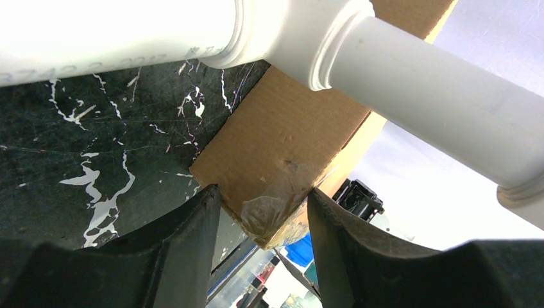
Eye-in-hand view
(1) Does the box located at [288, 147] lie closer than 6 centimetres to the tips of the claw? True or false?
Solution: True
